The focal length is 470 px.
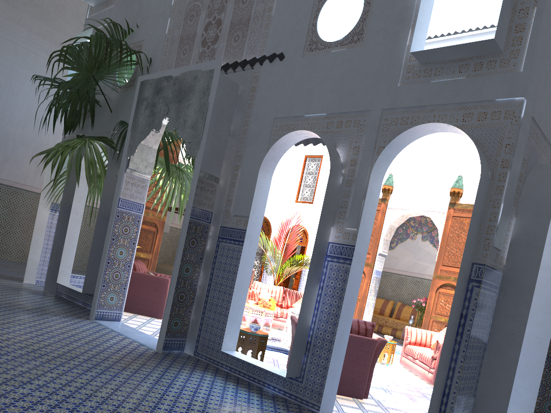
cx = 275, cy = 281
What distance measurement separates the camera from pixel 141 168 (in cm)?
459

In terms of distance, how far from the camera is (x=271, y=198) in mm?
9281

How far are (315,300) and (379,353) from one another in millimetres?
1145

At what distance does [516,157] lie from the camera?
252 centimetres

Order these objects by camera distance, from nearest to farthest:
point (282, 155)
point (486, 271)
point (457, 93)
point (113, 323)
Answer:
point (486, 271), point (457, 93), point (282, 155), point (113, 323)

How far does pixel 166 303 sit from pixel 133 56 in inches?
134

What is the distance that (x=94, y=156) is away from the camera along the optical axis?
5475mm

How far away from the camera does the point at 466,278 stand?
8.21 feet

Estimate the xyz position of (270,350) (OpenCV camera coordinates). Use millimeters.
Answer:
(-61, 827, 5611)

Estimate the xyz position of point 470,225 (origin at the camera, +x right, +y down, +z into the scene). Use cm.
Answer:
(100, -29, 242)

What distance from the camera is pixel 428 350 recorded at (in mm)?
6087

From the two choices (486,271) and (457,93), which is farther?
(457,93)

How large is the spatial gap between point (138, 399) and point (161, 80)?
298 centimetres

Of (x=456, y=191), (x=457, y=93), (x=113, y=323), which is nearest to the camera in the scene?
(x=457, y=93)

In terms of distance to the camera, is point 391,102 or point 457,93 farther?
point 391,102

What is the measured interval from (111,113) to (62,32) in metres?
4.57

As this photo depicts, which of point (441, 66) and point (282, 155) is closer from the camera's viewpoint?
point (441, 66)

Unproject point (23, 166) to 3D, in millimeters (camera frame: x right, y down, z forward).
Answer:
(-4526, -2051, 8479)

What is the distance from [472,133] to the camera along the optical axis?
2608mm

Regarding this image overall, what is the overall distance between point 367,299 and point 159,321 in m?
3.82

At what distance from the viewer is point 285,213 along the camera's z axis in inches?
380

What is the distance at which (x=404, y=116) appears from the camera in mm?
2900

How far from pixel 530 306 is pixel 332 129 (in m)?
1.69
